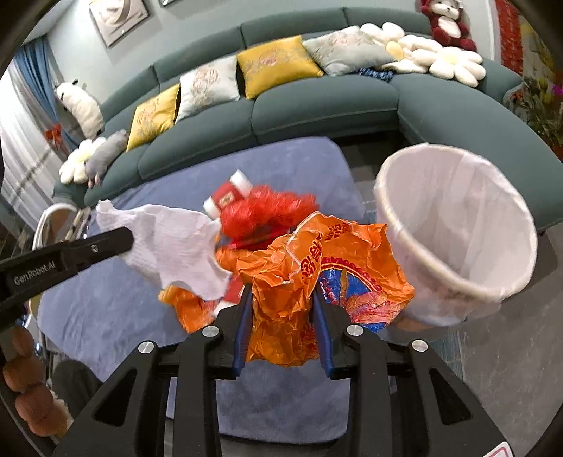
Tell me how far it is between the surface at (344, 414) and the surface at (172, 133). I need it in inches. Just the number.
52.4
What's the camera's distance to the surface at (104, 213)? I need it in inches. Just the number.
4.9
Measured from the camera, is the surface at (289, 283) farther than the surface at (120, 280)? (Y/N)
N
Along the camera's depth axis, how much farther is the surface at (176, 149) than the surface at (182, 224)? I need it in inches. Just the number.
30.4
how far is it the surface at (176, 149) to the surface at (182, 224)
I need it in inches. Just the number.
39.0
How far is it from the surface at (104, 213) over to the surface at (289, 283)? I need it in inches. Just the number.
5.8
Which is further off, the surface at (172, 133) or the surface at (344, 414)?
surface at (172, 133)
